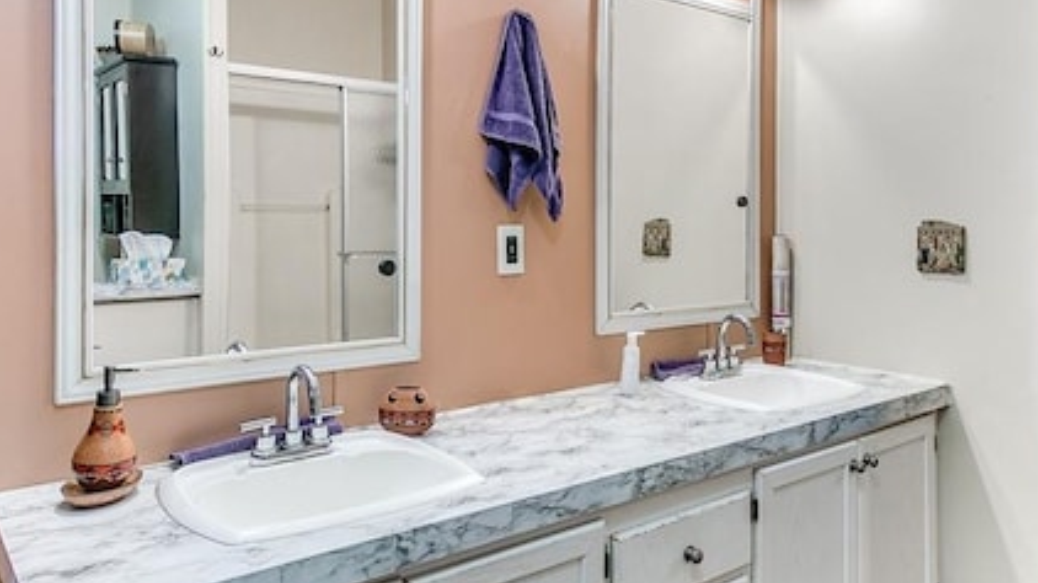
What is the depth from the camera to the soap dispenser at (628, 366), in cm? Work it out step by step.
Edge pixels: (630, 330), (629, 393)
True size parallel to the image plane ≈ 16.9 cm
Size in the image = sqrt((630 - 629)^2 + (393 - 330)^2) = 63 px
Focal length ≈ 810 px
Depth = focal length * true size / size in the image = 810 * 16.9 / 63 = 217.3 cm
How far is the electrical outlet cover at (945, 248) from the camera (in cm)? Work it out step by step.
Edge pixels: (941, 220), (941, 276)
True size parallel to the image plane ≈ 15.9 cm
Size in the image = 276 - 220 = 56 px
Depth = focal length * true size / size in the image = 810 * 15.9 / 56 = 230.0 cm
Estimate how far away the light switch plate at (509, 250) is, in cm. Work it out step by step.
Edge pixels: (510, 223), (510, 276)
True size parallel to the image plane ≈ 13.6 cm
Size in the image = 276 - 223 = 53 px
Depth = focal length * true size / size in the image = 810 * 13.6 / 53 = 207.8 cm
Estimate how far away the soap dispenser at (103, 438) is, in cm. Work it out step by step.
Edge pixels: (116, 369), (70, 507)
True size parallel to the image plane ≈ 24.1 cm
Size in the image = sqrt((116 - 70)^2 + (507 - 369)^2) = 145 px
Depth = focal length * true size / size in the image = 810 * 24.1 / 145 = 134.6 cm
